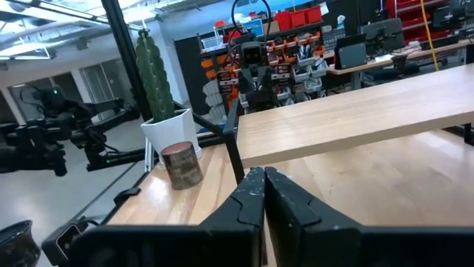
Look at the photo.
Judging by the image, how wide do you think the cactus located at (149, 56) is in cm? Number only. 6.4
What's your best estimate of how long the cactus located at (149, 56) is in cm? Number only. 23.5
